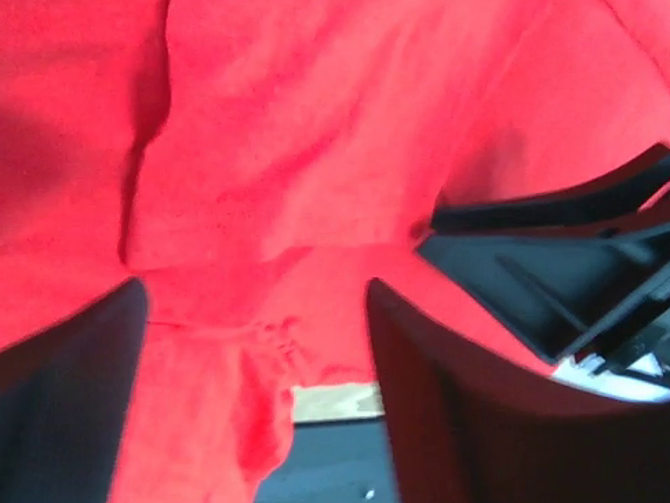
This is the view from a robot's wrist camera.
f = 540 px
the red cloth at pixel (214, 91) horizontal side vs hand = left
